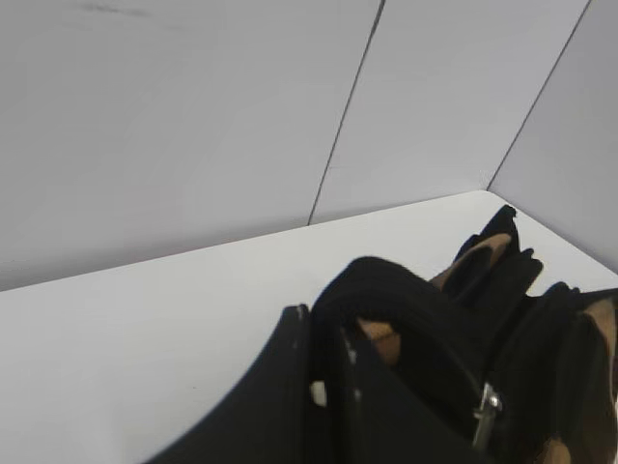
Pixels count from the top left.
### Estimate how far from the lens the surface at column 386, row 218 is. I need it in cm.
67.1 centimeters.

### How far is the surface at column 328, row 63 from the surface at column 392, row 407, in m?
0.459 meters.

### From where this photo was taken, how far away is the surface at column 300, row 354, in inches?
3.6 inches.

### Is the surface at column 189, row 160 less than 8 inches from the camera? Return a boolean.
False

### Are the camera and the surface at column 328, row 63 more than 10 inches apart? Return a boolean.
True

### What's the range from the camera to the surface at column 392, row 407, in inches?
3.0 inches.

